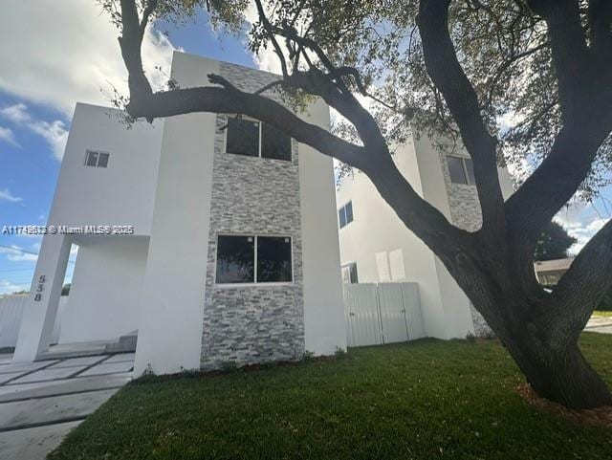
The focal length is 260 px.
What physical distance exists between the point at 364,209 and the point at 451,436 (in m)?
9.54

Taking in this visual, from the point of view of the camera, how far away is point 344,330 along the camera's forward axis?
657 cm

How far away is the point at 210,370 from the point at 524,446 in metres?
5.30

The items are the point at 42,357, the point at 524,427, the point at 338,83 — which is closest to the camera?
the point at 524,427

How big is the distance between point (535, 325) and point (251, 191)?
6.05 meters

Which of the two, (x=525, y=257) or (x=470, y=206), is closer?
(x=525, y=257)

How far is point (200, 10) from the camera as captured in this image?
19.9ft

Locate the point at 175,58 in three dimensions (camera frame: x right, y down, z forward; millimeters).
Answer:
(-3651, -4788, 7160)

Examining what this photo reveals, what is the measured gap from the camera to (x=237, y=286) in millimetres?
6137

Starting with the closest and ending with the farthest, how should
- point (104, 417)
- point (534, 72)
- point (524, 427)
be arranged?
point (524, 427), point (104, 417), point (534, 72)

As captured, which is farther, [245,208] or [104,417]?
[245,208]

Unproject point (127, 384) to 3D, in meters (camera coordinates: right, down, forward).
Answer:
(-3.48, 3.02, 4.99)

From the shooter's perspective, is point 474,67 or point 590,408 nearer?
point 590,408

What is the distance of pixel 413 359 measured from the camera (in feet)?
19.7

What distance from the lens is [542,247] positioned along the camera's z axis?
67.5 feet

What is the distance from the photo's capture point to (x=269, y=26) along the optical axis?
204 inches

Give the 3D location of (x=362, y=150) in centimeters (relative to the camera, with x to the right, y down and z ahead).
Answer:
(87, -121, 391)

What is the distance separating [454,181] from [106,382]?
11.4 metres

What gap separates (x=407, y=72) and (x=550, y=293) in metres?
6.34

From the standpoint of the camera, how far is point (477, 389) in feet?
13.1

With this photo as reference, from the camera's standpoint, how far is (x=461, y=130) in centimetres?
367

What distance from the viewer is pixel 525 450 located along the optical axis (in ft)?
8.13

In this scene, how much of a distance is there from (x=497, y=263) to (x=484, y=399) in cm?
204
